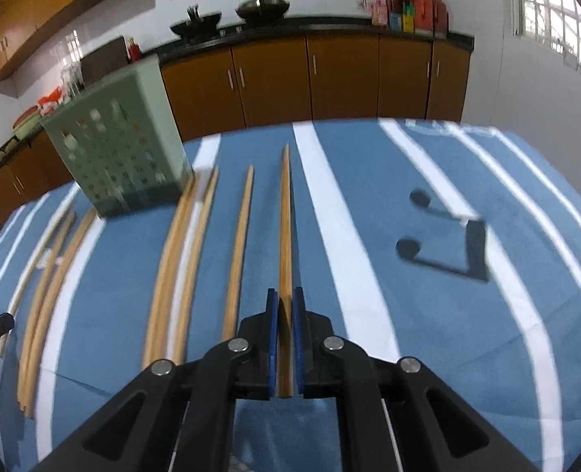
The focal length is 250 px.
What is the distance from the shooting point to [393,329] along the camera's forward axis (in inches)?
5.29

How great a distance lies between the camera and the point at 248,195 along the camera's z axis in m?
0.23

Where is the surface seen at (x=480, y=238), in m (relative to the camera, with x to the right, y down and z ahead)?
(0.168, 0.002, 0.172)

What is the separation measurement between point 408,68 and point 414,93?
18.1 cm

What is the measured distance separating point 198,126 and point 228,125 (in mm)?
165

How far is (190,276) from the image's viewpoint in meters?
0.17

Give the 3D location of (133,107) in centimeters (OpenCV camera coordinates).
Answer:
(-12.9, -10.6, 15.6)

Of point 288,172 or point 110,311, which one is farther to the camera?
point 288,172

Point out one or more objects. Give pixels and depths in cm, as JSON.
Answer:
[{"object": "holder", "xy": [124, 145], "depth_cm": 17.9}]

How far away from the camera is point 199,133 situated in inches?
49.16

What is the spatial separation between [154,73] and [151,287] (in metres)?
0.19

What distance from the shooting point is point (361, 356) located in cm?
6.7

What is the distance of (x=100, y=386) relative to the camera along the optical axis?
0.366 ft

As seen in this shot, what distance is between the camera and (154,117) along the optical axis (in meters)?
0.17

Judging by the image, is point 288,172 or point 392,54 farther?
point 392,54

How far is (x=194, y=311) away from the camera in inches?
6.06

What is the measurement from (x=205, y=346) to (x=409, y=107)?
5.523ft

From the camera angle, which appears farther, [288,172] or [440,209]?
[288,172]
